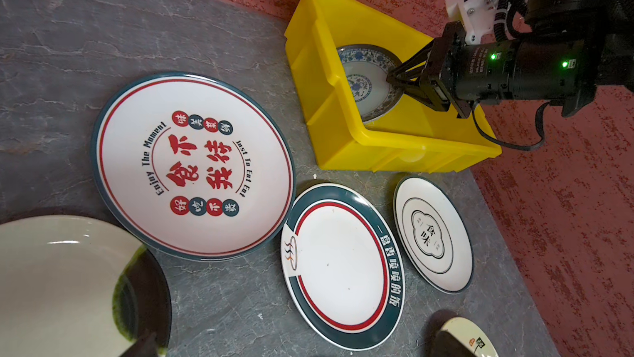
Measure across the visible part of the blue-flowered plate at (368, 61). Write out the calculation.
Real span ≈ 9.7 cm
Edges: (365, 44), (388, 112)
Span in pixels = √((388 − 365)² + (112 − 44)²) = 72 px
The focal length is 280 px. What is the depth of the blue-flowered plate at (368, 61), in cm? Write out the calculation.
Depth = focal length × real span / span in pixels = 280 × 9.7 / 72 = 37.7 cm
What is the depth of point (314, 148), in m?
0.40
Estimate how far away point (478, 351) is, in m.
0.40
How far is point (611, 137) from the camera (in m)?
0.51
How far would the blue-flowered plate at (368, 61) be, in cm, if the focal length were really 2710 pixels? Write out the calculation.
Depth = focal length × real span / span in pixels = 2710 × 9.7 / 72 = 365.1 cm
